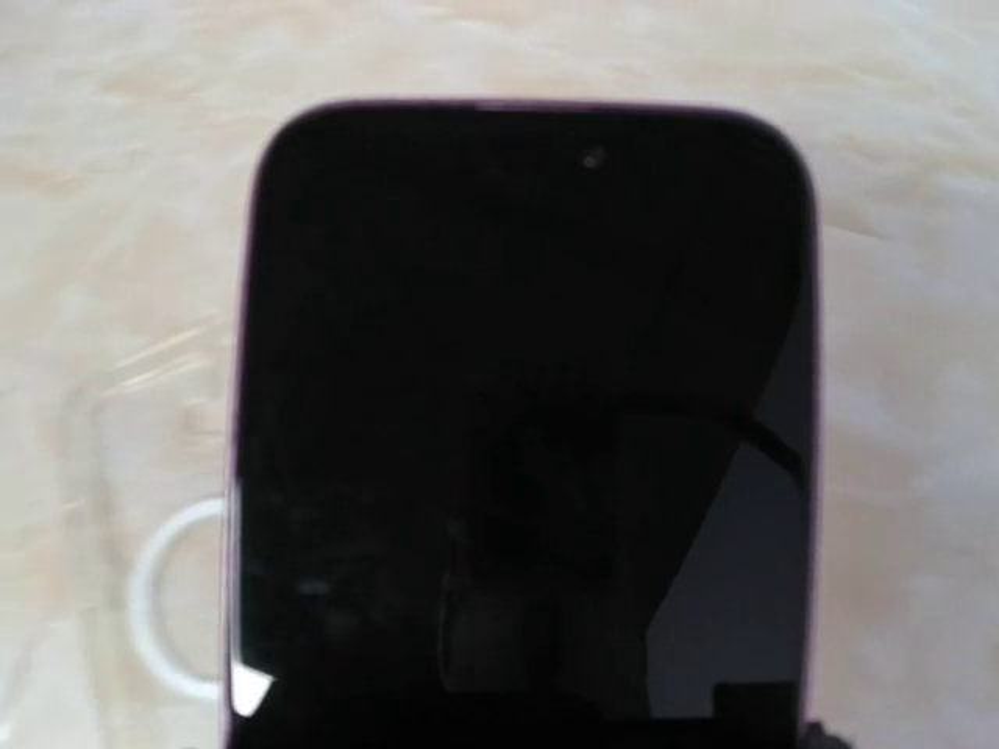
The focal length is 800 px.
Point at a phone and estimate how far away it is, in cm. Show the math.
Position in the image: (522, 495)
Opposite edges: (236, 422), (816, 432)
Size in pixels = sqrt((816 - 236)^2 + (432 - 422)^2) = 580 px
True size ≈ 6.9 cm
Depth = focal length * true size / size in pixels = 800 * 6.9 / 580 = 9.5 cm
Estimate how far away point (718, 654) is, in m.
0.087
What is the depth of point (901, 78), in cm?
22.7
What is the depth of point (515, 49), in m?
0.260
